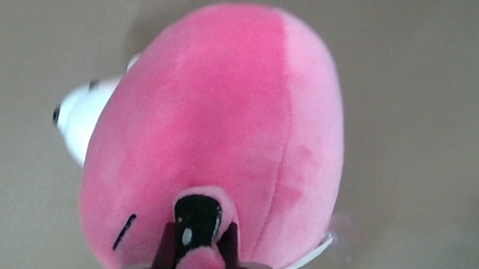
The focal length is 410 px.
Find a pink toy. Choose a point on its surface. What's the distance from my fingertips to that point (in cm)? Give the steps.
Where the fingertips would meet: at (200, 244), depth ~ 16.4 cm
Pink toy: at (226, 110), depth ~ 17.0 cm
Forward = object depth - fingertip depth = 17.0 - 16.4 = 0.6 cm
Right of the fingertips ~ 1.0 cm
Down from the fingertips ~ -5.4 cm
Straight-line distance = sqrt(forward**2 + right**2 + down**2) = sqrt(0.6**2 + 1.0**2 + (-5.4)**2) = 5.5 cm
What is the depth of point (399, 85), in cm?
52.0
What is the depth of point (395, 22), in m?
0.495
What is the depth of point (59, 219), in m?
0.557
